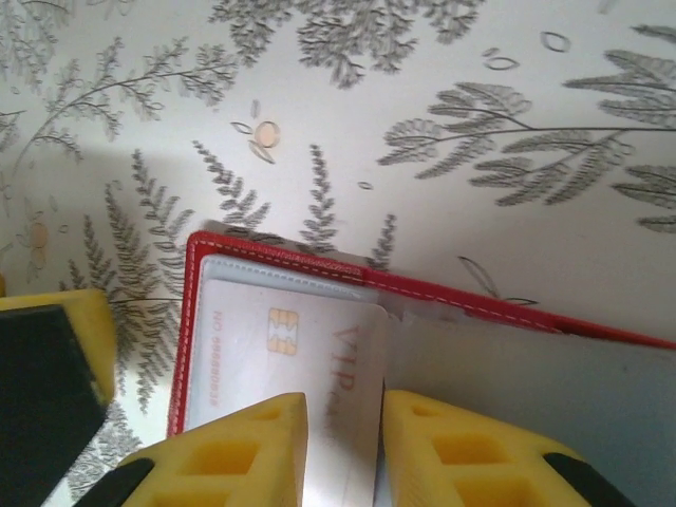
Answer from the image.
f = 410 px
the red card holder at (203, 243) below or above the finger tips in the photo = above
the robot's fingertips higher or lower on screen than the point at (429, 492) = higher
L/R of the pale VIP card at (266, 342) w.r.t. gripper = left
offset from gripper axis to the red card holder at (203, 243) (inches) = 1.7 left and 0.8 up
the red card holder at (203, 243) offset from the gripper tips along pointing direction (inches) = 1.8
